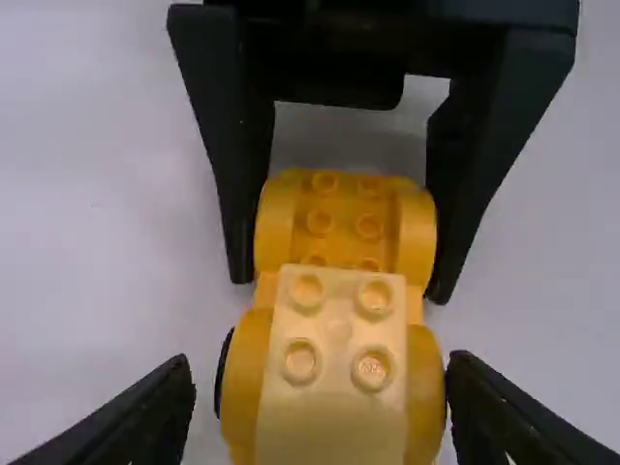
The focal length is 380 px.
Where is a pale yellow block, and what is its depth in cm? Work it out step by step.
Location: (332, 407)
Edges: (265, 364), (406, 364)
Apparent size = 406 - 265 = 141 px
True size ≈ 3.2 cm
Depth = focal length × true size / apparent size = 380 × 3.2 / 141 = 8.6 cm
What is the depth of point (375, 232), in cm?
12.4
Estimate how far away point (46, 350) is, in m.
0.125
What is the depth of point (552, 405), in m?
0.123
